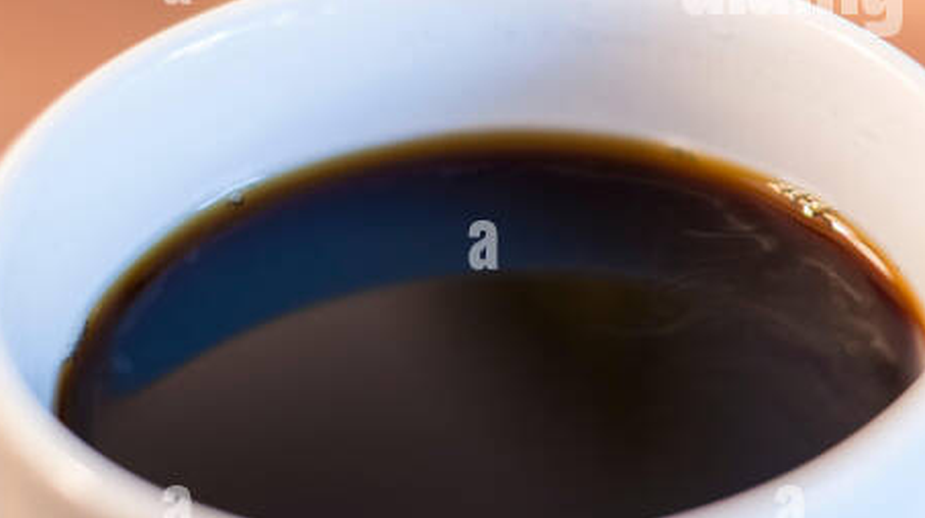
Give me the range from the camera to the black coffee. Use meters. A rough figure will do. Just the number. 0.34
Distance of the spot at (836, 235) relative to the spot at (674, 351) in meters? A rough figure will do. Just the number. 0.02
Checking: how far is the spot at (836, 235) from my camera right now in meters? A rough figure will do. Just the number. 0.34
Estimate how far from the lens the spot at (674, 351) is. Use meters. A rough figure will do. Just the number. 0.34
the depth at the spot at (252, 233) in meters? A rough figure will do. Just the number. 0.35
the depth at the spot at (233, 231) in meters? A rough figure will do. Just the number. 0.34
